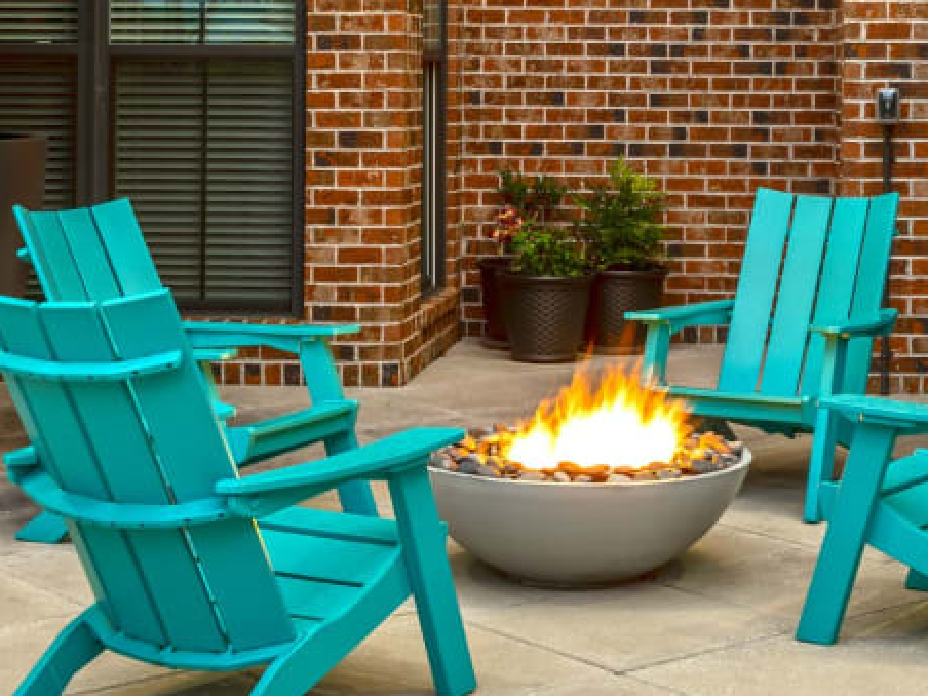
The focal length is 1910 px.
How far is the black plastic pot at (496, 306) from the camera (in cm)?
839.8
